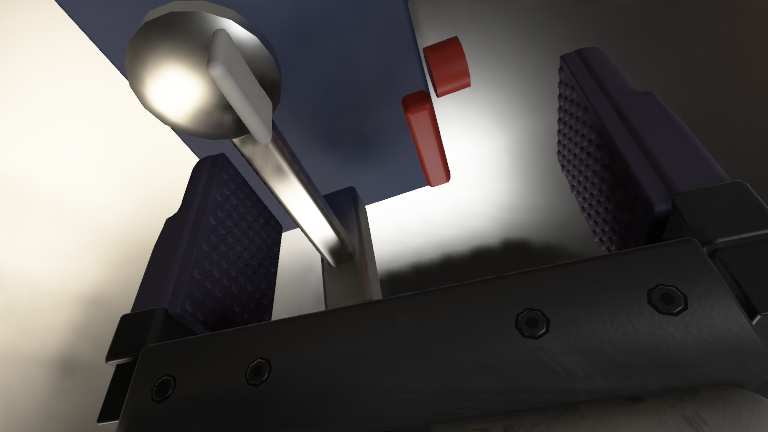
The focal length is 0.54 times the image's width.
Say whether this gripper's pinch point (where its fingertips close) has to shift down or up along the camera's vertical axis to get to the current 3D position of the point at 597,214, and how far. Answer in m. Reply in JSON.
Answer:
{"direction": "down", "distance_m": 0.018}

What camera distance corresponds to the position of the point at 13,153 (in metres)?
0.16

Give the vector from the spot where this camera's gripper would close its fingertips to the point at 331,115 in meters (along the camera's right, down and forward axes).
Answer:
(-0.023, -0.018, 0.024)

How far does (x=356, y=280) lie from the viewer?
0.438 ft

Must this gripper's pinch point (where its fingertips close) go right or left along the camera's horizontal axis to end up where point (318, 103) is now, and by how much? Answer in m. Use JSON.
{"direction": "left", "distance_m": 0.027}

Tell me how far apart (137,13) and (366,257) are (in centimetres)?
9.6

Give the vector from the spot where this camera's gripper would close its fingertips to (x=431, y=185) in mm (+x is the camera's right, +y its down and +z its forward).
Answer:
(11, 9, 8)

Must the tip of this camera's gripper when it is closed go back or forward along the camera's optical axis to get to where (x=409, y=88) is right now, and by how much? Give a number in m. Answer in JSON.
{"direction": "forward", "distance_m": 0.021}

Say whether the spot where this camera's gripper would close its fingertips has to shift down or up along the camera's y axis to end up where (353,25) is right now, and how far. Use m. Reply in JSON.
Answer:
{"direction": "up", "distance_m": 0.040}

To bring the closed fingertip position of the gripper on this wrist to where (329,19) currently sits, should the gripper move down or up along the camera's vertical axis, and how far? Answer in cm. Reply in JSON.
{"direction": "up", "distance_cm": 4.0}

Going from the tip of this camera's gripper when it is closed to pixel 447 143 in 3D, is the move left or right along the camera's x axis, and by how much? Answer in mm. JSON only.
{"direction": "right", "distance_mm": 24}

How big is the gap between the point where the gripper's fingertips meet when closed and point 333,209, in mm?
37

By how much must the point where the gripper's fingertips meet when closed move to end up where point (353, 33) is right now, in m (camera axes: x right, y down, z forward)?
(-0.013, -0.038, 0.002)

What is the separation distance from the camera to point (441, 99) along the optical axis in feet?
0.55

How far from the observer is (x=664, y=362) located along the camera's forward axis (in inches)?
2.08

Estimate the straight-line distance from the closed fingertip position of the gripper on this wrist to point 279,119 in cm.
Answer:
4.9

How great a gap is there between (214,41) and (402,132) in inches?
3.97

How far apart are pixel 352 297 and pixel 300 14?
0.09 metres

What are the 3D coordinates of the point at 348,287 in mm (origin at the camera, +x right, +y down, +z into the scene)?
(-11, 22, 133)

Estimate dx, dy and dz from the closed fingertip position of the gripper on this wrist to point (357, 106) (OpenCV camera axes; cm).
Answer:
(-1.4, -2.1, 2.3)
